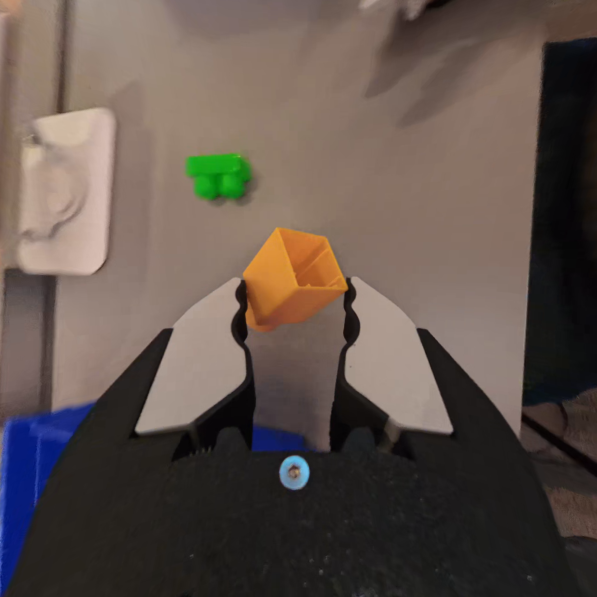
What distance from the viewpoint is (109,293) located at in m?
0.343

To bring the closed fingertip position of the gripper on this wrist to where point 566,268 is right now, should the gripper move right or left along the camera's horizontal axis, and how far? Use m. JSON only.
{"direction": "right", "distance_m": 0.322}

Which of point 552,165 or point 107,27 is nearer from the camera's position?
point 552,165

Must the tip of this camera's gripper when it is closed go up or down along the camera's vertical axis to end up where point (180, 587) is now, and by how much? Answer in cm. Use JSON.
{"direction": "down", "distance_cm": 5.2}

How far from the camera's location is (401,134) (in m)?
0.251

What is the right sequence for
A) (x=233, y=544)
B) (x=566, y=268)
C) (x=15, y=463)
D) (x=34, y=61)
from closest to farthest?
(x=233, y=544)
(x=15, y=463)
(x=566, y=268)
(x=34, y=61)

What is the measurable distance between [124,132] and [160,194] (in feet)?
0.352

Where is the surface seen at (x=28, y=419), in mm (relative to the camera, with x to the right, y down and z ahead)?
(-268, 120, 248)

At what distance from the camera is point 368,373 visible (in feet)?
0.243

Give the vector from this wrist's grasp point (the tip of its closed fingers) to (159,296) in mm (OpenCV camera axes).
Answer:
(-178, 7, 179)

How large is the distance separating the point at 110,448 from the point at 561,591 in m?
0.086

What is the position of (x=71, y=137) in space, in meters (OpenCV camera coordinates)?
(-0.324, -0.230, 0.358)

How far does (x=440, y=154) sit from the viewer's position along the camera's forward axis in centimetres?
24.2

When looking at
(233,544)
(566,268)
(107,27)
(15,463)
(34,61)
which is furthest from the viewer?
(34,61)

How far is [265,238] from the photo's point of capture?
0.286 metres

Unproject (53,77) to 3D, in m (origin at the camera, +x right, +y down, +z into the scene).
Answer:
(-0.366, -0.329, 0.373)

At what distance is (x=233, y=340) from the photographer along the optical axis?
86 millimetres

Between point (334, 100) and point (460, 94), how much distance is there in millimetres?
121

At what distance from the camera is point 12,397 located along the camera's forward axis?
390 mm

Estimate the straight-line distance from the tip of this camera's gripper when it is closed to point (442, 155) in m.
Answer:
0.213

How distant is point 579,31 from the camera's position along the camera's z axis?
0.782 meters

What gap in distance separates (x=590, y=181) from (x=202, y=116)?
449 mm

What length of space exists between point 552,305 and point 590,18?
45.46 inches

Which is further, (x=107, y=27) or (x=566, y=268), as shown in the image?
(x=107, y=27)

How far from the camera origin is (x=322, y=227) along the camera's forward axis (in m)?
0.270

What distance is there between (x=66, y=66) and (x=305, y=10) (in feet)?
1.182
